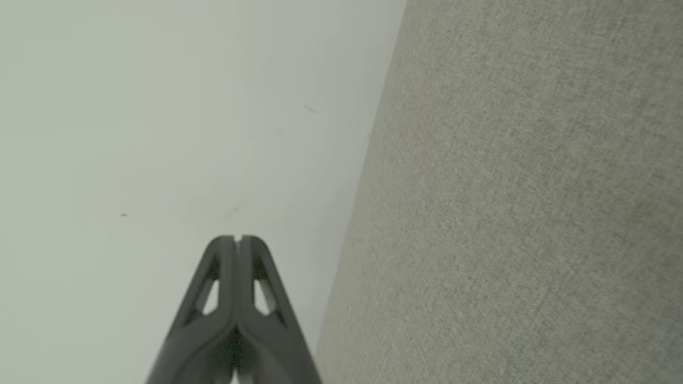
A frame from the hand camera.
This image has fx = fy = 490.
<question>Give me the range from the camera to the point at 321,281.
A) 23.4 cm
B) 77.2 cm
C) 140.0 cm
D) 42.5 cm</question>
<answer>B) 77.2 cm</answer>
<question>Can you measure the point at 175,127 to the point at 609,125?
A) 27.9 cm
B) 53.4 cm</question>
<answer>B) 53.4 cm</answer>
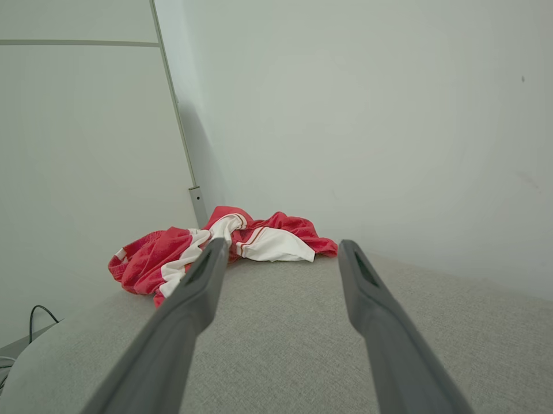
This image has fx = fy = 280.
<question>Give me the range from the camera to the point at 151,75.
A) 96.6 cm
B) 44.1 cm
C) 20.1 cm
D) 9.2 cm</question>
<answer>A) 96.6 cm</answer>
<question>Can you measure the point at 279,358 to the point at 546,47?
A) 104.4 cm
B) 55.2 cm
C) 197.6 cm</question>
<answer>B) 55.2 cm</answer>
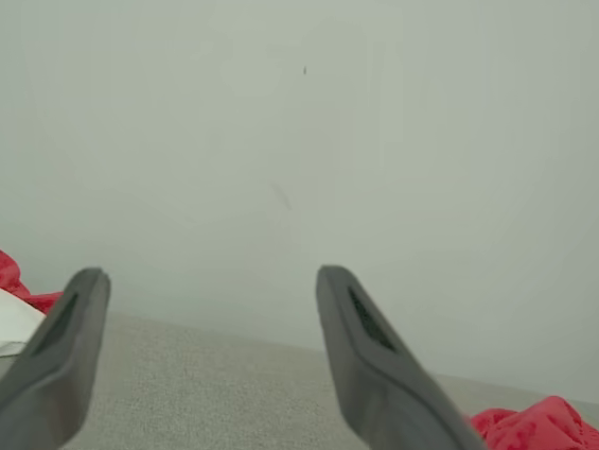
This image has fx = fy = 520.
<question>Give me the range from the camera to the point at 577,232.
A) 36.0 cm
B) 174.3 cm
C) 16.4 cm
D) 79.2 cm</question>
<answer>D) 79.2 cm</answer>
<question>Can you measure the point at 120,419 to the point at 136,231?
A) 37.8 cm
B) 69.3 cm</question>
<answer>A) 37.8 cm</answer>
